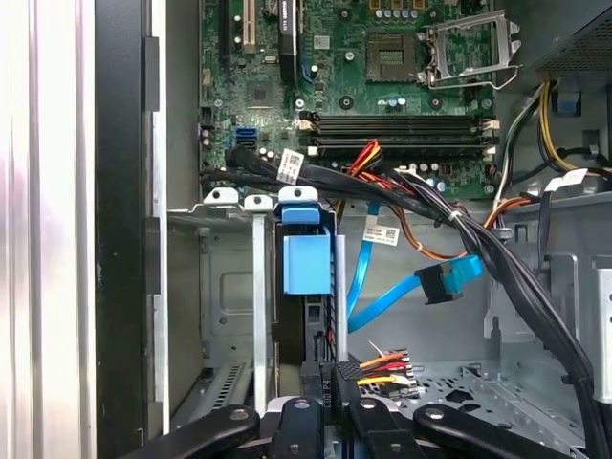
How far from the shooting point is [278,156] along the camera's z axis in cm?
30.9

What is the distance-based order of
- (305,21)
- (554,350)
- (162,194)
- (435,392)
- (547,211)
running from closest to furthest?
(162,194)
(554,350)
(547,211)
(435,392)
(305,21)

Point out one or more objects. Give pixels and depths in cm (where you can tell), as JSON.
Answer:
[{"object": "black plug", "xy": [348, 368], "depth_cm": 15.2}, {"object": "motherboard", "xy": [382, 57], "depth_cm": 31.3}, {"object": "blue cable", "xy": [448, 279]}, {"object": "low metal cage", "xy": [230, 287], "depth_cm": 32.0}, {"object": "disk", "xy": [306, 267], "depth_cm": 16.9}]

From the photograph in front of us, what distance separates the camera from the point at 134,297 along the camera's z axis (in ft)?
0.492

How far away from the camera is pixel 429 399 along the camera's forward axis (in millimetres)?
277

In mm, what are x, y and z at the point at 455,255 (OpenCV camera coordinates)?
(126, 18, 315)

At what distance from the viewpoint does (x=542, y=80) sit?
303 mm

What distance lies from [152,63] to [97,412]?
0.468 ft

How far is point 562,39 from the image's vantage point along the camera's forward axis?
0.808 ft

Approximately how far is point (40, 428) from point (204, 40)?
0.354 m

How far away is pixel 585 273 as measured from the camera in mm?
220

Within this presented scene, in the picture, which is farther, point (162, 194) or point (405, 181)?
point (405, 181)

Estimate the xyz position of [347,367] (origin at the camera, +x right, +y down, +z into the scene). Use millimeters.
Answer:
(18, 54, 153)

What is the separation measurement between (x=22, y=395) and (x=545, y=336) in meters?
0.395

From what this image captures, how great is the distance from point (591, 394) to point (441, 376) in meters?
0.138

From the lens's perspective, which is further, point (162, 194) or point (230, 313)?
point (230, 313)

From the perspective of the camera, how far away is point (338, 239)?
17.9 cm

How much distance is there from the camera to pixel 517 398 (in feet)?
0.902
